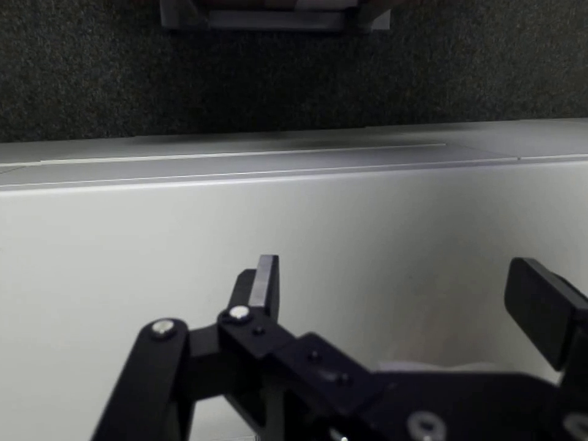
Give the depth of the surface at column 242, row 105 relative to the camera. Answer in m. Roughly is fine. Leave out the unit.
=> 1.22
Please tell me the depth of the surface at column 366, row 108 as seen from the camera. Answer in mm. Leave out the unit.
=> 1263
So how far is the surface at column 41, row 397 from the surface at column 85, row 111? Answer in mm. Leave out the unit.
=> 958
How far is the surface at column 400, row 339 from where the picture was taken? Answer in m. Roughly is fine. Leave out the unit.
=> 0.44
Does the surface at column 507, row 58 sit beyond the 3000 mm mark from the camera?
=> no
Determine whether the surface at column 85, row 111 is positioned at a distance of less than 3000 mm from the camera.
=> yes
